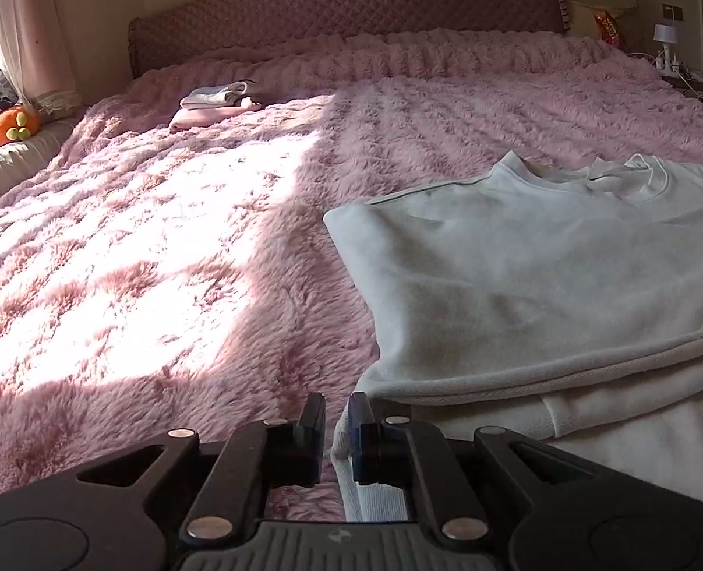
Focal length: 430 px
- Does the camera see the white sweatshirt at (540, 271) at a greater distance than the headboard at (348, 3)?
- No.
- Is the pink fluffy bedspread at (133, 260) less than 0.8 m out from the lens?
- Yes.
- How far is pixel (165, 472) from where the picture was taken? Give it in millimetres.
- 71 mm.
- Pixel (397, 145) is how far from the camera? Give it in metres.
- 0.574 m.
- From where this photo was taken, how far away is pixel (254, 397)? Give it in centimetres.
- 20.7 cm.
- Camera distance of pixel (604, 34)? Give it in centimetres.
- 142.9 cm.
